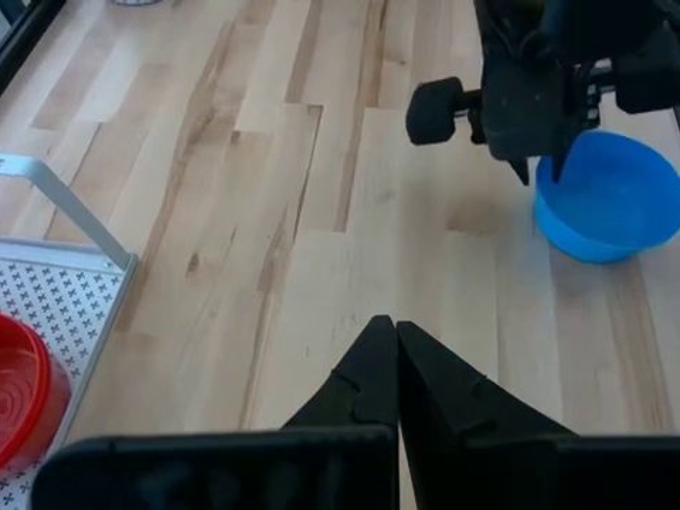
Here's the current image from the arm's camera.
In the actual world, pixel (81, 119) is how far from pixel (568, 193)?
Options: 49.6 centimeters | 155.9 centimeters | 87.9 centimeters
49.6 centimeters
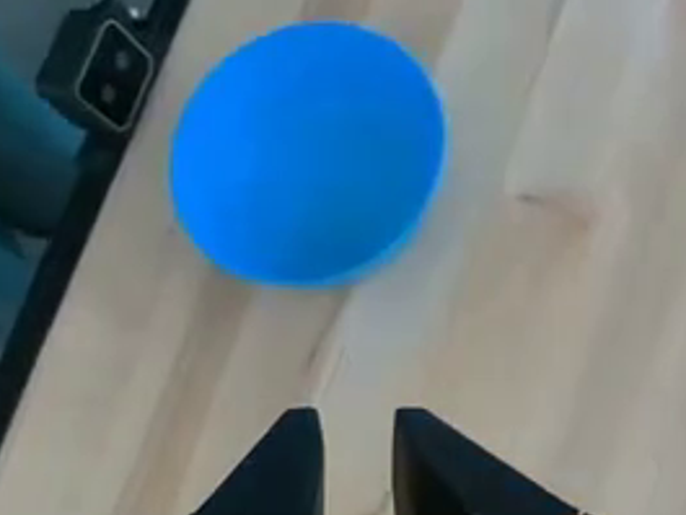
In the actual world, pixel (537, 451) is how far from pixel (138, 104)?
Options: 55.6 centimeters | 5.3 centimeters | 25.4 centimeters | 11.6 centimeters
25.4 centimeters
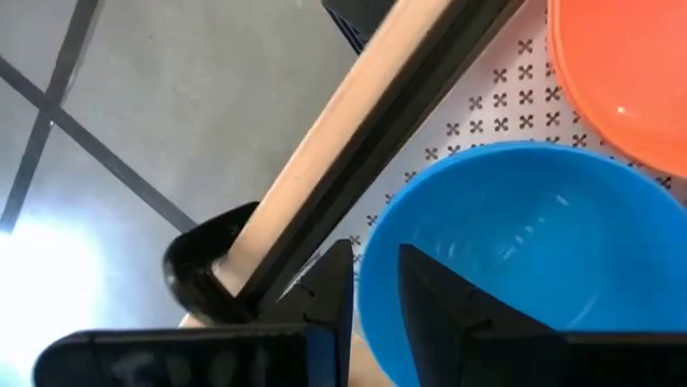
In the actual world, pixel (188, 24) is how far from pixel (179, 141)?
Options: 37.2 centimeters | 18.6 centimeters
37.2 centimeters
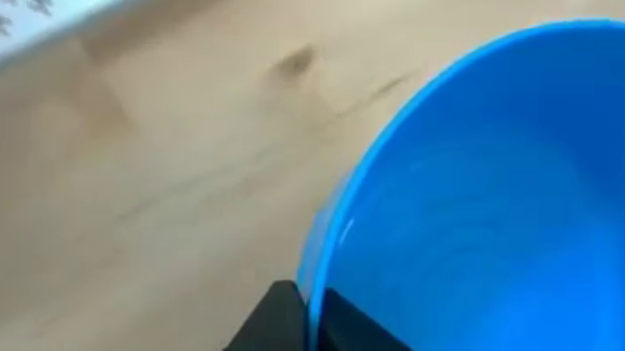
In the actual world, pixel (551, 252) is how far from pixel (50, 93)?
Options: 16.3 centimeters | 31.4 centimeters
16.3 centimeters
